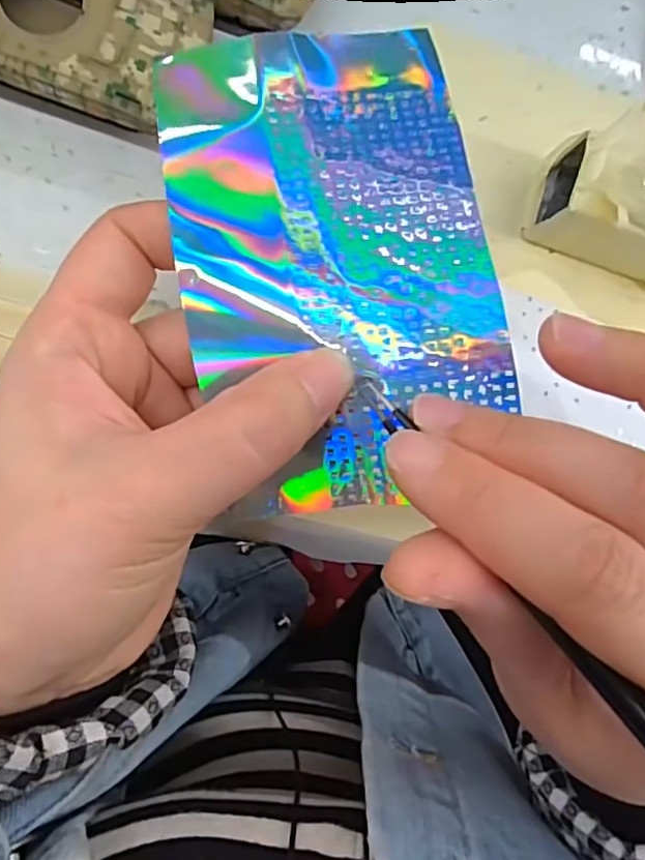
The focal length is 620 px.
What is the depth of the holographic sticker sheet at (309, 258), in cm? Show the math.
Endpoints: (287, 32), (383, 504)
Physical size ≈ 11.9 cm
Size in the image = √((383 − 287)² + (504 − 32)²) = 482 px
Depth = focal length × physical size / size in the image = 620 × 11.9 / 482 = 15.3 cm
